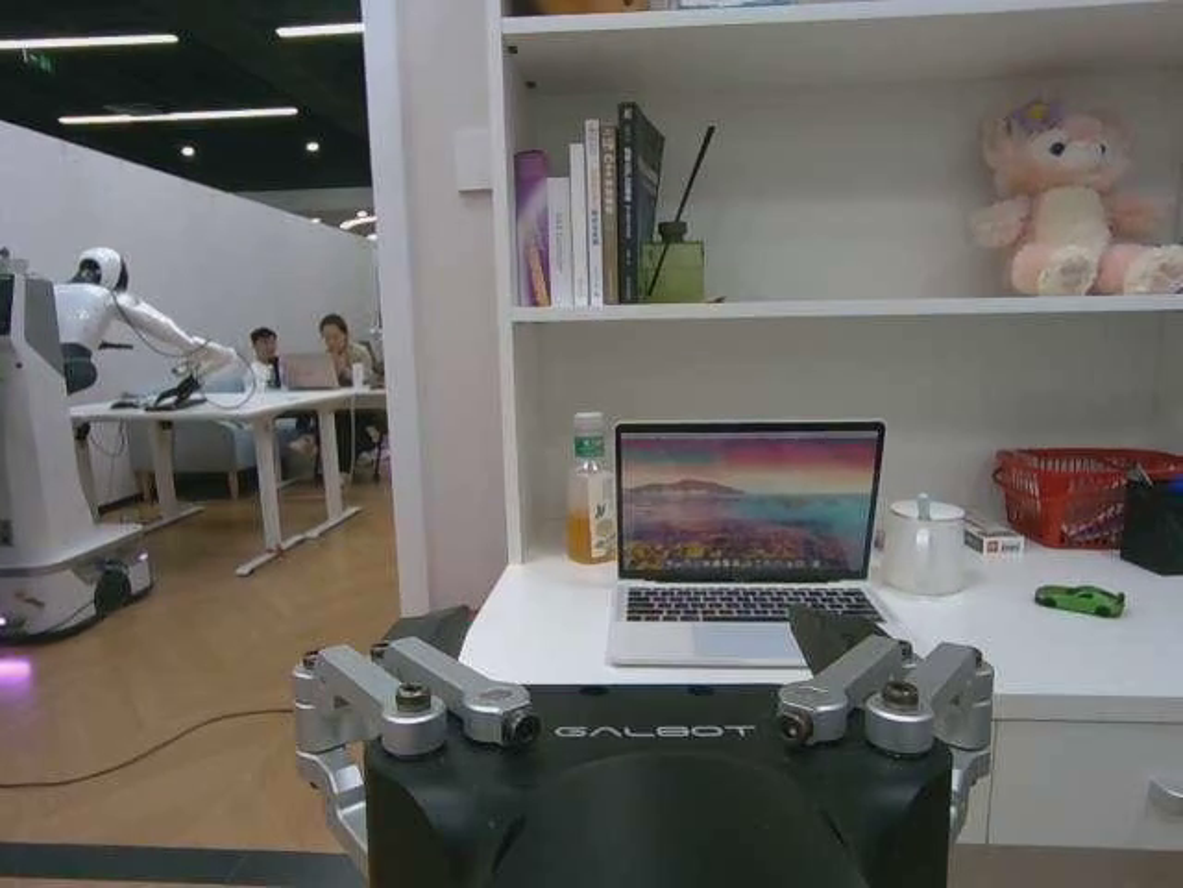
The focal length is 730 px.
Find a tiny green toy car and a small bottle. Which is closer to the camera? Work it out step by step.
Tiny green toy car: at (1085, 600), depth ≈ 78.9 cm
Small bottle: at (588, 485), depth ≈ 97.2 cm
Depths: 78.9 < 97.2
Closer to the camera: tiny green toy car
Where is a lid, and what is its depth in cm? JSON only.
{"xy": [910, 507], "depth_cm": 89.4}
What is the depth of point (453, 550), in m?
1.268
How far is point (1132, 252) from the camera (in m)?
0.917
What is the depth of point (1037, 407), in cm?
114.2
